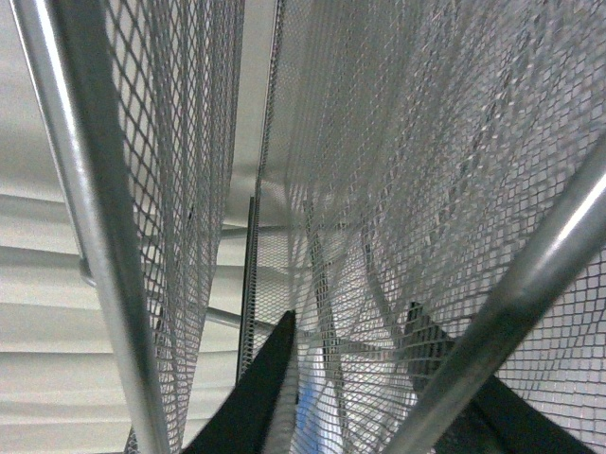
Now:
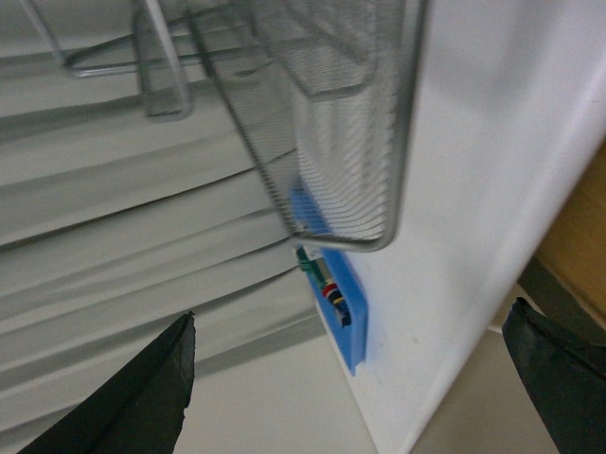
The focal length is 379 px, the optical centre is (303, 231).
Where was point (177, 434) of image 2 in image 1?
on the gripper
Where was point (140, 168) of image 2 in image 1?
hidden
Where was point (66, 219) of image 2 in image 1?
[31, 347]
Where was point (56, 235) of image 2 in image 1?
[13, 354]
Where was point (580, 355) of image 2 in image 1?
on the gripper
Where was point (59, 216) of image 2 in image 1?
[24, 341]
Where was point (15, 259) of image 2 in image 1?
out of view
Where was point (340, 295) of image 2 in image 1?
out of view
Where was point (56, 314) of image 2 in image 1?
out of view
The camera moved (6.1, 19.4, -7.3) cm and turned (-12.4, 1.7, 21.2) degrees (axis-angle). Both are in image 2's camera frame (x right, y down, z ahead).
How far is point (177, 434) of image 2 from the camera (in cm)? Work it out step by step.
In image 1: it moves with the camera, so can't triangulate
Estimated depth: about 8.8 cm
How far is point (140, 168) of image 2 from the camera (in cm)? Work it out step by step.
In image 1: hidden, so can't triangulate
Estimated depth: about 61.5 cm
